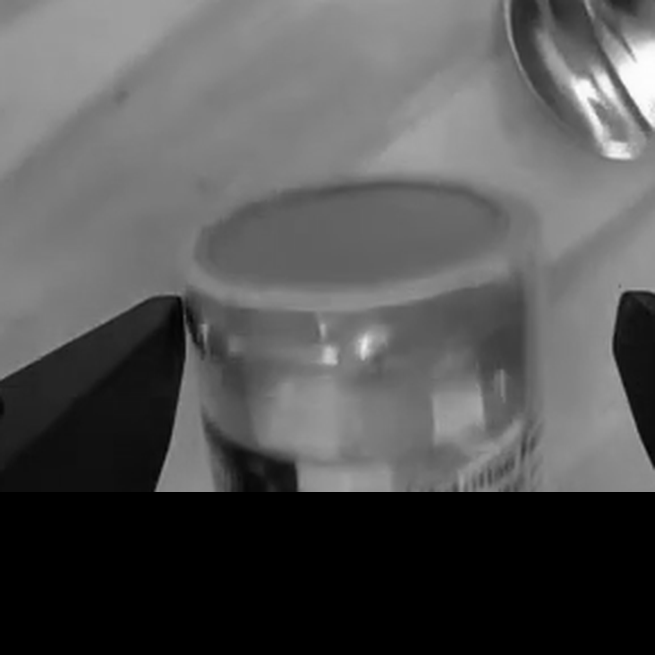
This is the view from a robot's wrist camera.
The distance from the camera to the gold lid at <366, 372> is 95 millimeters.
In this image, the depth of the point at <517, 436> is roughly 107 millimeters.
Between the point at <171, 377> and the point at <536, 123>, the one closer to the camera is the point at <171, 377>.
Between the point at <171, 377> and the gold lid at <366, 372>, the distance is 26 millimeters.
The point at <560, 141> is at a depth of 148 millimeters.
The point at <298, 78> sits 137 millimeters from the camera.
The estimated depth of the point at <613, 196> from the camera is 153 millimeters.
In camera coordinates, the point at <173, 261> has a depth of 147 millimeters.
